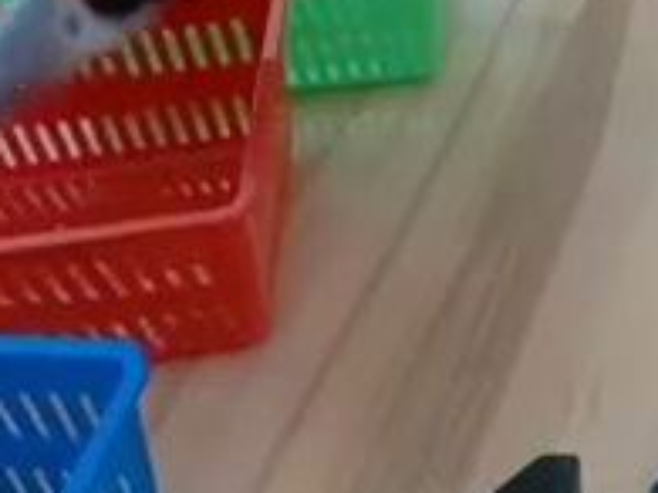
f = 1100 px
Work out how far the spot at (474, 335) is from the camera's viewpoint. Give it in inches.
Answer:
11.7
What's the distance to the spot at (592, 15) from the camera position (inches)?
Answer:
15.7
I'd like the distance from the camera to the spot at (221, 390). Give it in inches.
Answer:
12.1
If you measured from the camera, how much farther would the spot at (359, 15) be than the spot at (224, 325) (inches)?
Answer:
2.7
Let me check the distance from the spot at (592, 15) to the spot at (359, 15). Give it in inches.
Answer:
3.4
